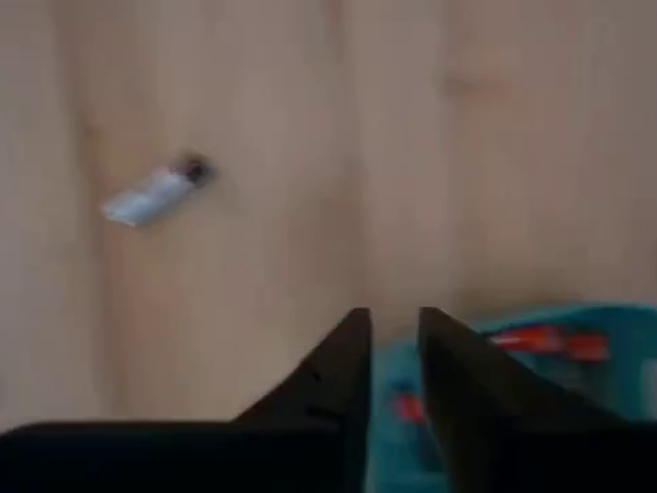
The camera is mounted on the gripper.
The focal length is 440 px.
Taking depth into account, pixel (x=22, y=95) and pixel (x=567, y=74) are 274 millimetres apart.
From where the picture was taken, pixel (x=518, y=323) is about 216 millimetres away.
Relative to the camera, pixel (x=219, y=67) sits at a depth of 220 millimetres.
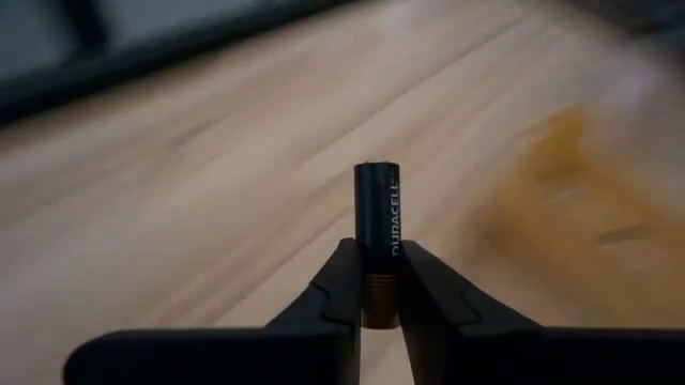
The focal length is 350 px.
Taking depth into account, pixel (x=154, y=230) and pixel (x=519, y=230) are 223 millimetres apart.
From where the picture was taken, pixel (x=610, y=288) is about 197 millimetres away.
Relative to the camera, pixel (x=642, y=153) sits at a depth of 309 millimetres.
